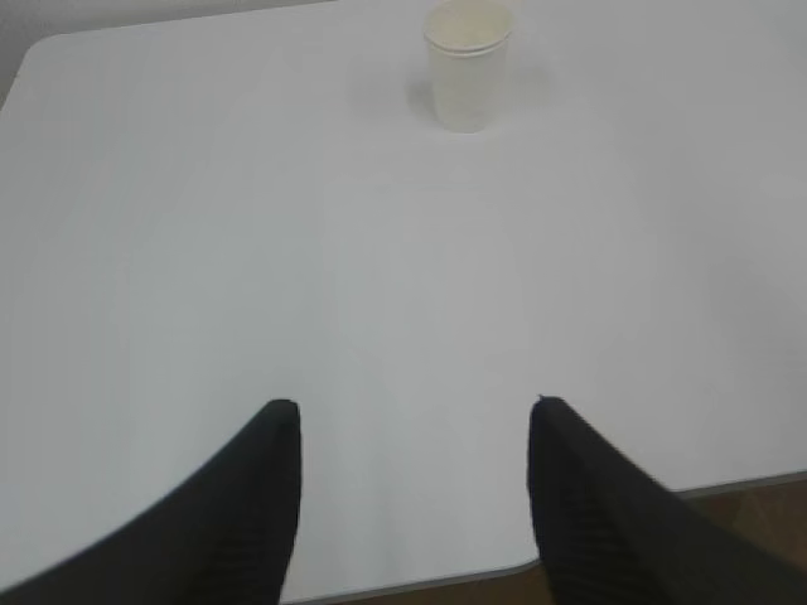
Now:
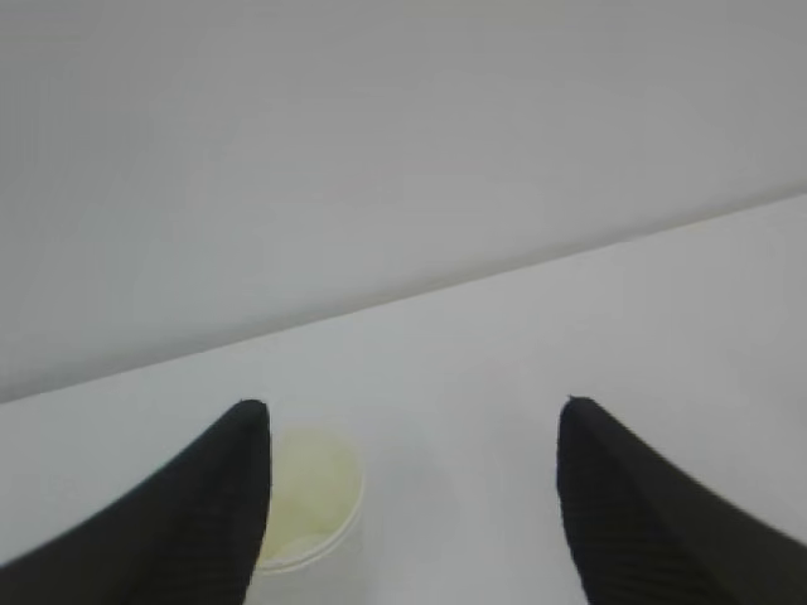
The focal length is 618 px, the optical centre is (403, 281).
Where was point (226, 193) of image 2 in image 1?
out of view
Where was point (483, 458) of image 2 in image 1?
[580, 61]
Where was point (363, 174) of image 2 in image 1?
out of view
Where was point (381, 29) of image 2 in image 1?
out of view
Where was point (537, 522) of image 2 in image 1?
[607, 94]
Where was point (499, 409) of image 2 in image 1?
[598, 38]
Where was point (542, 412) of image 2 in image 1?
[629, 42]
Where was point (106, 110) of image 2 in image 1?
out of view
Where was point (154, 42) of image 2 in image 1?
out of view
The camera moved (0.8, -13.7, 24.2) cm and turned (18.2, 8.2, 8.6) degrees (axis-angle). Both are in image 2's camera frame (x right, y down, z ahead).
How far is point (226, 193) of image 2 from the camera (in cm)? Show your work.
Match in image 1: out of view, so can't triangulate
Estimated depth ≈ 43.2 cm
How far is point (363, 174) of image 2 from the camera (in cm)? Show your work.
Match in image 1: out of view, so can't triangulate
Estimated depth ≈ 45.6 cm
